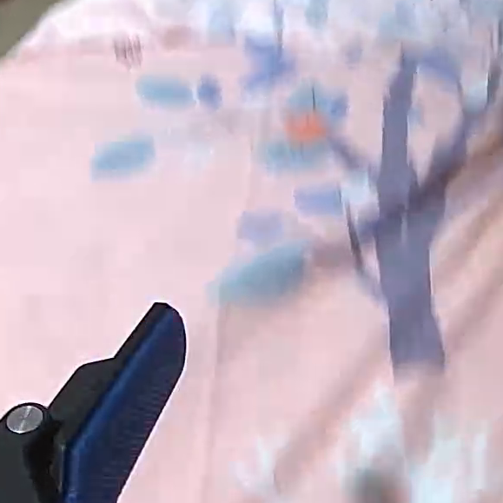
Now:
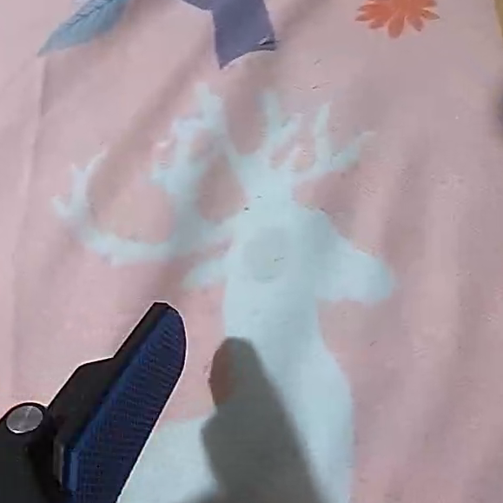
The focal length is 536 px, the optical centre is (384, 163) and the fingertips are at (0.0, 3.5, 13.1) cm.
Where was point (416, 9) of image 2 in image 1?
out of view
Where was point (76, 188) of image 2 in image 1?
[261, 461]
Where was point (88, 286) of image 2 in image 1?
out of view
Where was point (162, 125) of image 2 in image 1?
[342, 417]
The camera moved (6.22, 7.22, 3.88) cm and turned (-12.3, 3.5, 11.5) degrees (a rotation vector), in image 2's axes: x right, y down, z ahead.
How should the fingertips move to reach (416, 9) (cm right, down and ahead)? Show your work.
In image 1: out of view, so can't triangulate
Depth by eye ≈ 20.1 cm
Right of the camera ≈ 1.3 cm
Down from the camera ≈ -5.9 cm
Offset = (right, down, depth) − fingertips = (1.3, -5.9, 20.1) − (0.0, 3.5, 13.1) = (1.3, -9.4, 7.0) cm
Between the fingers? no
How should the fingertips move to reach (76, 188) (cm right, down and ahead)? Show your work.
In image 1: (261, 461)
Lens distortion: too large to triangulate
Depth by eye ≈ 15.4 cm
Right of the camera ≈ -10.0 cm
Down from the camera ≈ 0.8 cm
Offset = (right, down, depth) − fingertips = (-10.0, 0.8, 15.4) − (0.0, 3.5, 13.1) = (-10.0, -2.7, 2.3) cm
Between the fingers? no
